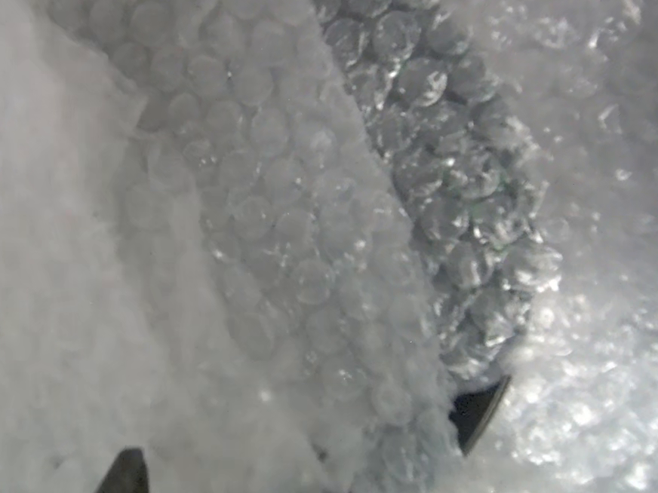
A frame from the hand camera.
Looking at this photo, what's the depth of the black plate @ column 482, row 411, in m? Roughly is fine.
I'd estimate 0.14 metres.

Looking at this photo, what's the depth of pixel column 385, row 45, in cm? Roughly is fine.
Close to 12 centimetres.

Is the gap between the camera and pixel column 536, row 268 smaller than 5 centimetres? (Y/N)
N

